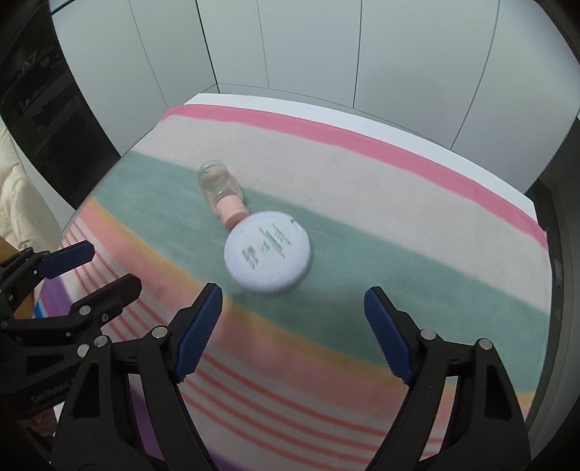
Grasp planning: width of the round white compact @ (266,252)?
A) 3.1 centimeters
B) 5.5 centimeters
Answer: B
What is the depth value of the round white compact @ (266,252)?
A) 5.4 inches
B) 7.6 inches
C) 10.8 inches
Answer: A
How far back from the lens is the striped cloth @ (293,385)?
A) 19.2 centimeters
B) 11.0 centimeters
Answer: B
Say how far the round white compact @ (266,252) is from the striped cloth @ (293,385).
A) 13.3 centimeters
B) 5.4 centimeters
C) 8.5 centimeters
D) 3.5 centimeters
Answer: C
